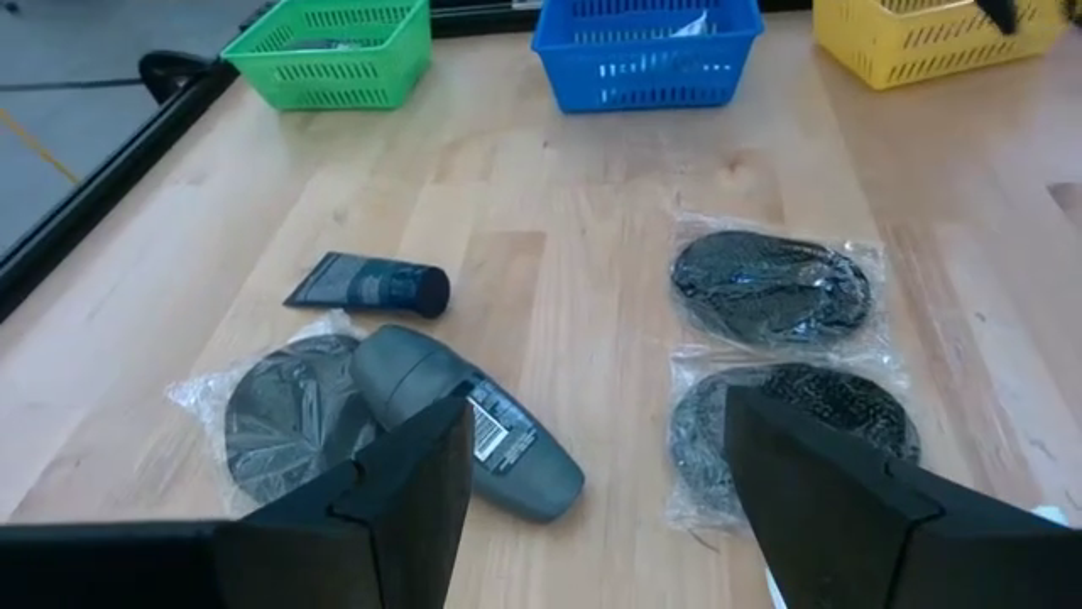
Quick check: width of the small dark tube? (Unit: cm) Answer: 3.0 cm
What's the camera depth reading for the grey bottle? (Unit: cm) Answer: 21.0 cm
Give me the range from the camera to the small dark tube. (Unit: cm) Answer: 29.2 cm
